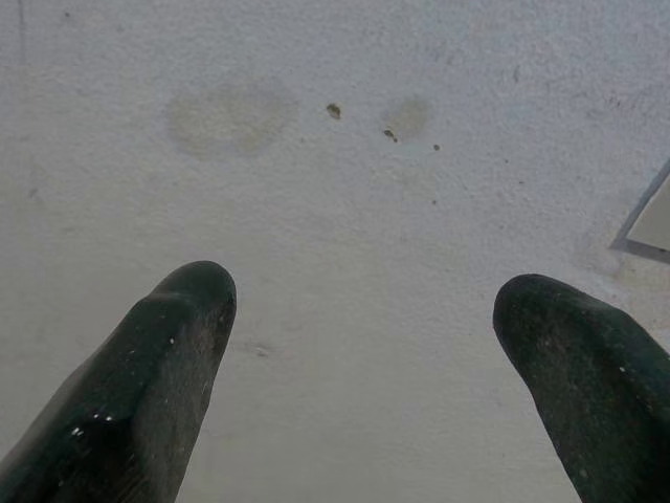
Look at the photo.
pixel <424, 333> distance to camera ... 28.2 centimeters.
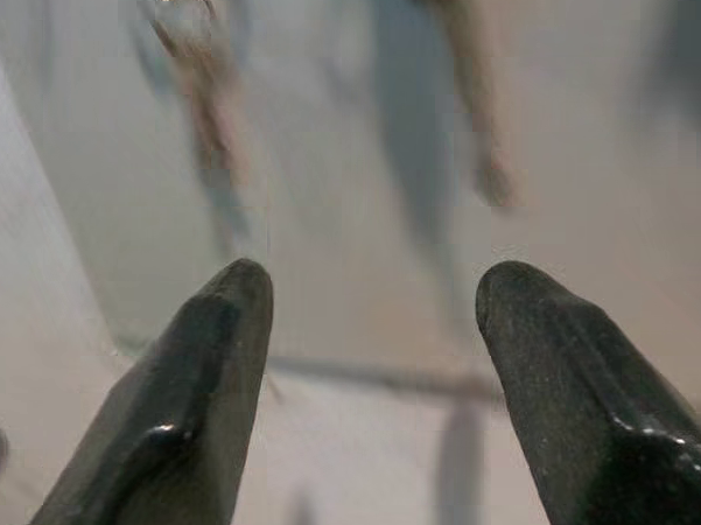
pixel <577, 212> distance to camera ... 10.1 centimeters.
